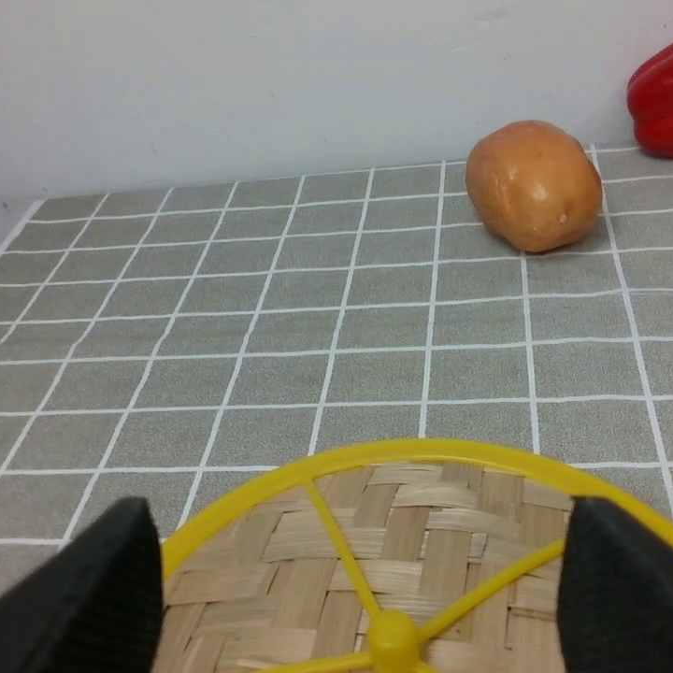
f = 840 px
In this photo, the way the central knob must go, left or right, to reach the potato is right.
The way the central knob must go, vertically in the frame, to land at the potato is up.
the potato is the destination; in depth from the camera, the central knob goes farther
